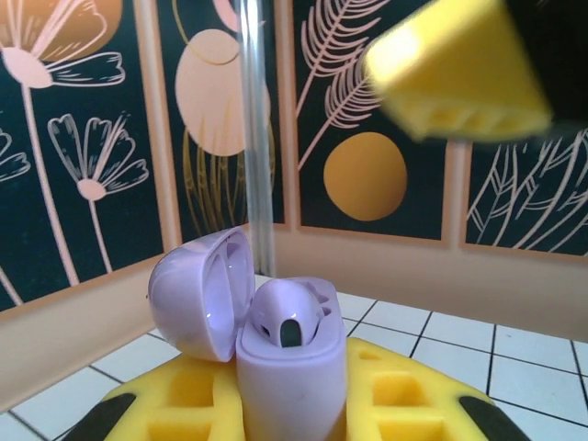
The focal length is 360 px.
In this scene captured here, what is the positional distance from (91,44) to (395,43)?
56.2 cm

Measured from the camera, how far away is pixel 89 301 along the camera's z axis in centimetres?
55.2

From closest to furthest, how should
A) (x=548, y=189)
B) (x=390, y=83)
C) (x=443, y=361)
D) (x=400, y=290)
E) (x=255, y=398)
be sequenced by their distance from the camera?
(x=255, y=398), (x=390, y=83), (x=443, y=361), (x=548, y=189), (x=400, y=290)

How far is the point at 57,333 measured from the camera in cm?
51.5

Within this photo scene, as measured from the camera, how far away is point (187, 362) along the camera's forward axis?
0.241 feet

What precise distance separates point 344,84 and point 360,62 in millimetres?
48

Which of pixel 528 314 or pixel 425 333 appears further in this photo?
pixel 528 314

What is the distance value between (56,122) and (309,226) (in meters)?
0.52

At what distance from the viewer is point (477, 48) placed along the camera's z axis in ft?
0.37

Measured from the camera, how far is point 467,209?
651 mm

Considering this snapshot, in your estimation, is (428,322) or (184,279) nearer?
(184,279)

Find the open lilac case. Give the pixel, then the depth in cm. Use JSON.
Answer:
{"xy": [289, 367], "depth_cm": 5.7}

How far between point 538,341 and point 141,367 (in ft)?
1.93

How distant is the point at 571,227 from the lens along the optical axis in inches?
22.63

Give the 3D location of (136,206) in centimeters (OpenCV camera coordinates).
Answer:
(-26.2, -2.7, 60.9)

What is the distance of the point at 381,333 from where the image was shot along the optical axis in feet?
1.91

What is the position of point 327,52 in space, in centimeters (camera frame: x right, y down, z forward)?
(7.1, -33.9, 72.3)

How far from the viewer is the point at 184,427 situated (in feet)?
0.19
